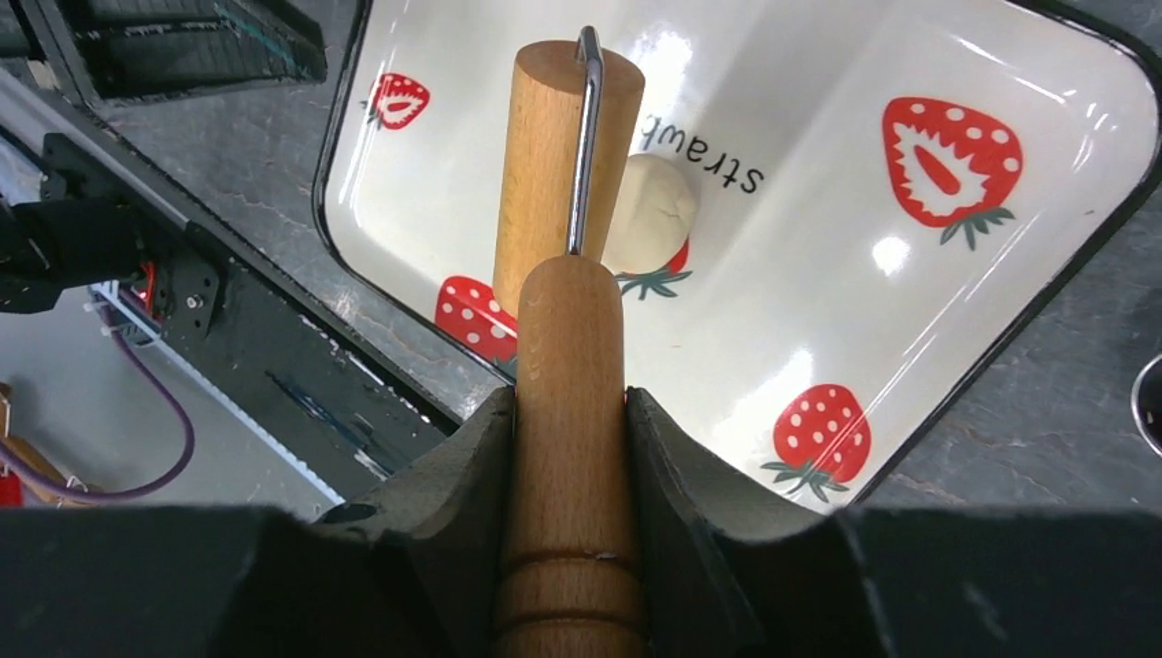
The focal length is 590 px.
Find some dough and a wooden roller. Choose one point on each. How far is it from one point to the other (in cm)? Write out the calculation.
Dough: pixel (655, 209), depth ~ 28.9 cm
Wooden roller: pixel (546, 71), depth ~ 16.7 cm
Gap across the image ~ 4.9 cm
Depth gap = 28.9 - 16.7 = 12.2 cm
Straight-line distance = sqrt(gap across the image**2 + depth gap**2) = sqrt(4.9**2 + 12.2**2) = 13.1 cm
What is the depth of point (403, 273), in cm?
37.4
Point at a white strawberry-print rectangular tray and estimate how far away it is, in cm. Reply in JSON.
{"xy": [909, 140], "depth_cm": 24.8}
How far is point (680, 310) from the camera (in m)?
0.308
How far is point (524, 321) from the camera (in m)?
0.149
